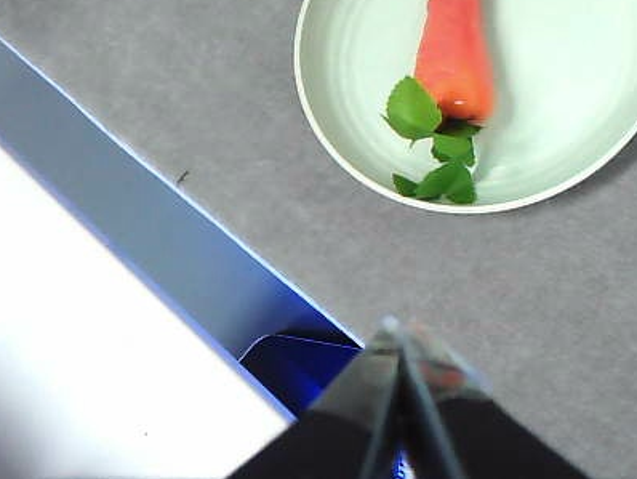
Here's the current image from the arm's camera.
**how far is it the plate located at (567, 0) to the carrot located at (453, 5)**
6.7 centimeters.

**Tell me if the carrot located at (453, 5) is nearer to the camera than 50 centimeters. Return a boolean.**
True

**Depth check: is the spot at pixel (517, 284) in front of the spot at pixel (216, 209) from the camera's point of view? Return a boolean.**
True

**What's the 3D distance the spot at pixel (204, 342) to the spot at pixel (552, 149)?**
24.2 centimeters.

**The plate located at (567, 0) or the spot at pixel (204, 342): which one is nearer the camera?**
The plate located at (567, 0).

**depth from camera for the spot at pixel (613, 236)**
34.3 centimeters.

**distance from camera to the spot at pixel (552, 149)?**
35.7 centimeters.

